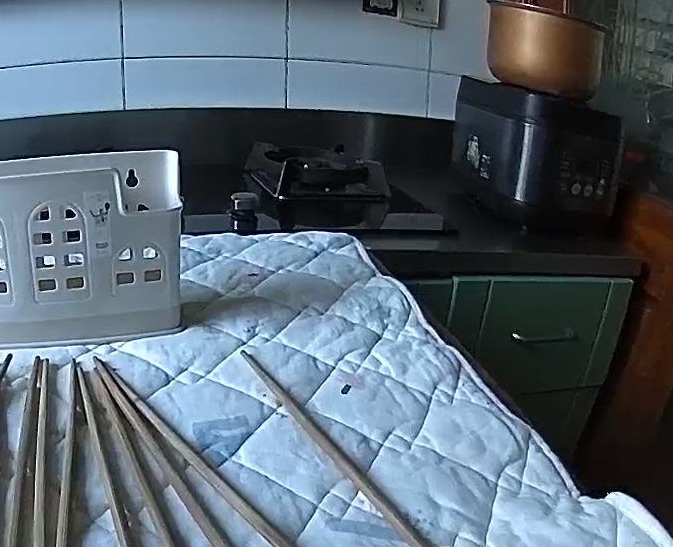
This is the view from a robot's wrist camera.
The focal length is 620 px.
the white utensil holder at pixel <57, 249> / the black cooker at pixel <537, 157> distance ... 0.777 metres
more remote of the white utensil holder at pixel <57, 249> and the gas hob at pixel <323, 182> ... The gas hob
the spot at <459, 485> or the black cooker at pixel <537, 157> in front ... The spot at <459, 485>
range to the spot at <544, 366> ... 1.002 metres
